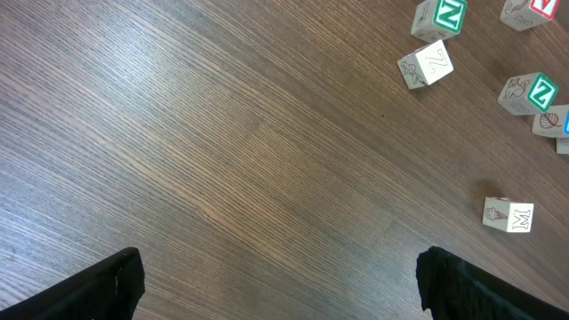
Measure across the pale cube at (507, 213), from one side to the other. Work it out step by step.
Physical size ≈ 3.2 cm
Edges: (505, 230), (510, 199)
Apparent size = √((510 − 505)² + (230 − 199)²) = 31 px
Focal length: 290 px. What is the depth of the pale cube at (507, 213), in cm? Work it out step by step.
Depth = focal length × physical size ÷ apparent size = 290 × 3.2 ÷ 31 = 29.9 cm
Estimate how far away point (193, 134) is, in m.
0.244
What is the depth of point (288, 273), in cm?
27.2
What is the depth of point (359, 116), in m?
0.273
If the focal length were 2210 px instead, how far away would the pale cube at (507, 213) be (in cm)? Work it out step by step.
Depth = focal length × physical size ÷ apparent size = 2210 × 3.2 ÷ 31 = 228.1 cm
